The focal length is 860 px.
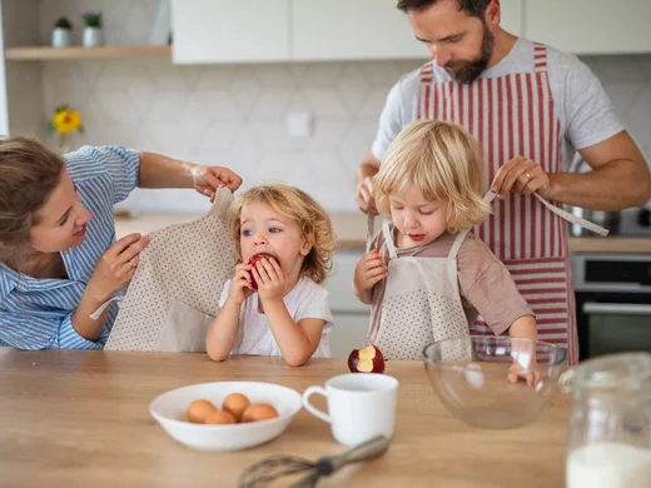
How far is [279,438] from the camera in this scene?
1.14m

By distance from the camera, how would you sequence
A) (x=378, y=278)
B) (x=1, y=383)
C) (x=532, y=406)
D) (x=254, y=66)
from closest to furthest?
(x=532, y=406), (x=1, y=383), (x=378, y=278), (x=254, y=66)

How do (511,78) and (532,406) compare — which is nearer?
(532,406)

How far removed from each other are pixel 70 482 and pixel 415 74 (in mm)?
1387

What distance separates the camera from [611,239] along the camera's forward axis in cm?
278

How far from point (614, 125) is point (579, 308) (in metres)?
0.99

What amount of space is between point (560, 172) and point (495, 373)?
102 cm

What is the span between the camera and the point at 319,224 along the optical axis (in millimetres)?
1730

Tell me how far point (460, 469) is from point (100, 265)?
871 mm

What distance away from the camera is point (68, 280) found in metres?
1.70

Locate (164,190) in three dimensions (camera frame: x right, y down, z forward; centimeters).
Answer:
(-67, -22, 356)

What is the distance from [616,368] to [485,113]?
1.23m

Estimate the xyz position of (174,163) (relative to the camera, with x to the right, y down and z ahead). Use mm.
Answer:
(-355, -190, 2018)

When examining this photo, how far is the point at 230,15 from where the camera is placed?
3.02 meters

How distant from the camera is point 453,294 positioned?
1.73 metres

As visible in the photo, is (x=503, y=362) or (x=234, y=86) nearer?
(x=503, y=362)

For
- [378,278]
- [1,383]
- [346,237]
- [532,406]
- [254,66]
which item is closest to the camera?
[532,406]

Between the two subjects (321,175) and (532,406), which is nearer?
(532,406)

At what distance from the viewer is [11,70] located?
3339 millimetres

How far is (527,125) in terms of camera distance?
6.53 ft

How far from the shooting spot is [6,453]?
3.64ft

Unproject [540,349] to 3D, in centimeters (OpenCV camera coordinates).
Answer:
(29, 15, 118)

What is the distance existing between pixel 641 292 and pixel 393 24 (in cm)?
120
